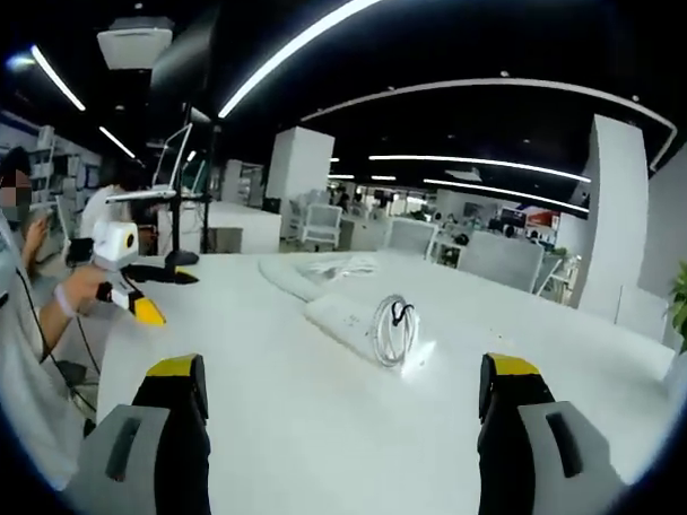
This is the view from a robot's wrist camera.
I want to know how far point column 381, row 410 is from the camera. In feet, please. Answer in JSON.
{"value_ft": 0.7}
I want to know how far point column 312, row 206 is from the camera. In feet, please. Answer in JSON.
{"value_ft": 10.9}
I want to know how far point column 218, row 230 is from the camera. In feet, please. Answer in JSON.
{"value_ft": 7.1}
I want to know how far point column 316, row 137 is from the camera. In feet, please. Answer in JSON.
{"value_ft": 17.0}
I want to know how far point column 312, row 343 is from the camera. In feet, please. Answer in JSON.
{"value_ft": 1.1}
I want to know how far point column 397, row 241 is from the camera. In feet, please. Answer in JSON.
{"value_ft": 6.9}
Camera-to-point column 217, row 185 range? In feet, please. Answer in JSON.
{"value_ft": 16.4}
